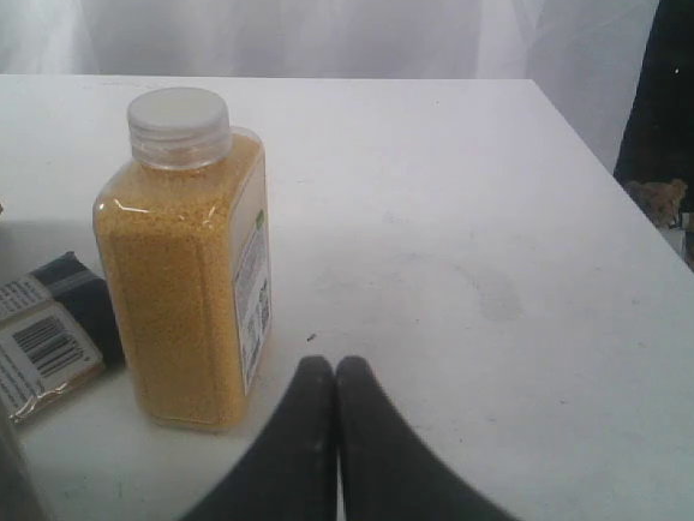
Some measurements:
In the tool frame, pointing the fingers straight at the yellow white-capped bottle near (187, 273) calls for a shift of 2.2 in left and 0.8 in down.
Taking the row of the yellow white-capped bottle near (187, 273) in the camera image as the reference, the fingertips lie below it.
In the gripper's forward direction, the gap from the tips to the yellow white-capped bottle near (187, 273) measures 4.8 in.
